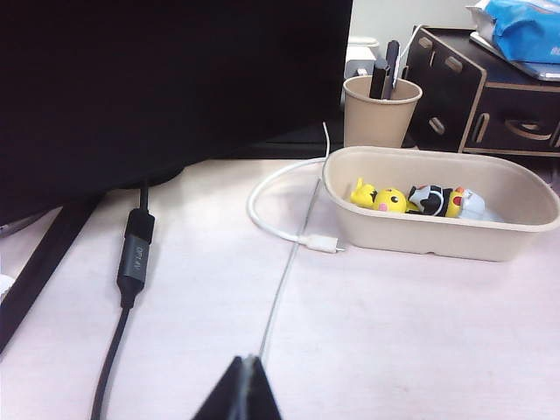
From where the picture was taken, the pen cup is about 376 mm away.
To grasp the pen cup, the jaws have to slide right.
